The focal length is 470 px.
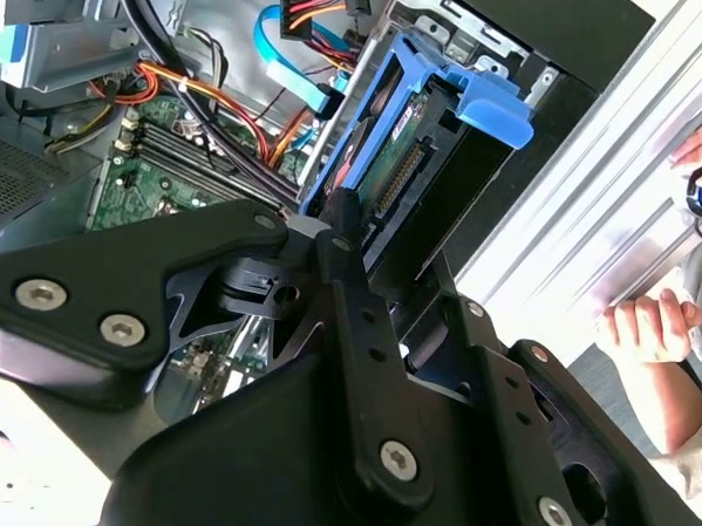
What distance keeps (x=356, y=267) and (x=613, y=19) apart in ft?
0.598

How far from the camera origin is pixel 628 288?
47.6cm

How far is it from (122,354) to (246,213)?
0.168 ft

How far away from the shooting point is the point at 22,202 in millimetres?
324

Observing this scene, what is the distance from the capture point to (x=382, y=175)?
0.139m

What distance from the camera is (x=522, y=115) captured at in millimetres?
113

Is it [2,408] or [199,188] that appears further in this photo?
[199,188]

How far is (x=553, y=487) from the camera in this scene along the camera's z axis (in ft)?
0.237

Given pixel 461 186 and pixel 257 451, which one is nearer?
pixel 257 451

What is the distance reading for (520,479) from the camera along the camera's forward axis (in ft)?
0.231

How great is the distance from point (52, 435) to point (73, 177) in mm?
378

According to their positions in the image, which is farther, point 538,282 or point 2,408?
point 538,282

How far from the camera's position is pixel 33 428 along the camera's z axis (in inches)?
2.50

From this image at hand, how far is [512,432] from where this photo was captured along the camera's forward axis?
3.12 inches

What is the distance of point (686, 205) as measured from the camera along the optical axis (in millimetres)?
417

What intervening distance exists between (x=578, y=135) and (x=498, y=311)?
0.191 metres

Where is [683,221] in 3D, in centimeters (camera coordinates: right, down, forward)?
(31.3, -3.9, 43.6)

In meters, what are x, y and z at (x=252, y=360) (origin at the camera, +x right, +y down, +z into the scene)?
(-0.109, 0.108, 0.513)

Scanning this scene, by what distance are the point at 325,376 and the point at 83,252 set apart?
0.150 feet

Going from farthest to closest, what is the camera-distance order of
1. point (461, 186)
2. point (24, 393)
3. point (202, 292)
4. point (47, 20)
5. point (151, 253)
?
point (47, 20) → point (461, 186) → point (202, 292) → point (151, 253) → point (24, 393)

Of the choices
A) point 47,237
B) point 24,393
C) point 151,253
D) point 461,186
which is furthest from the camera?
point 47,237

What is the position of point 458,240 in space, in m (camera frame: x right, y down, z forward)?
(0.059, -0.012, 0.257)

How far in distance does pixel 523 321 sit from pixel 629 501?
437 millimetres
